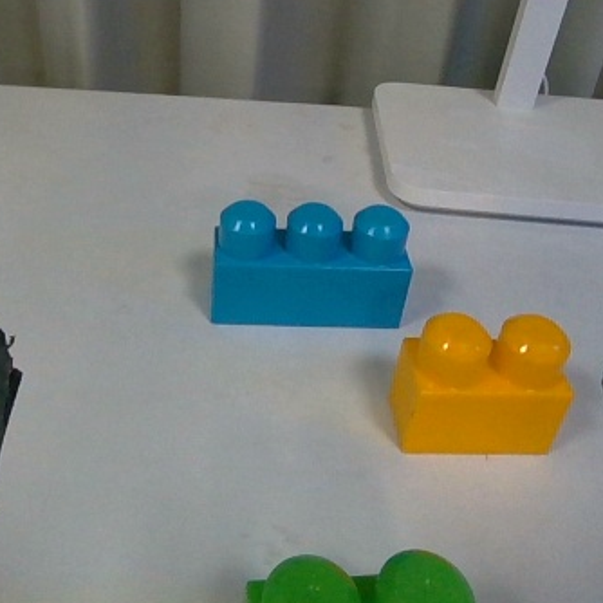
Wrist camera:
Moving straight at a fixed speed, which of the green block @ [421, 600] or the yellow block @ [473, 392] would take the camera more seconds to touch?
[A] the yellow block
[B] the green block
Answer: [A] the yellow block
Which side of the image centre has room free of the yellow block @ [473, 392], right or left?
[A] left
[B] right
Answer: [A] left
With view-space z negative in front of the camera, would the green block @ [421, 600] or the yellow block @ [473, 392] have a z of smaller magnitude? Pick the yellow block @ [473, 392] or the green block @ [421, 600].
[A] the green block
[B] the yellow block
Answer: [A] the green block
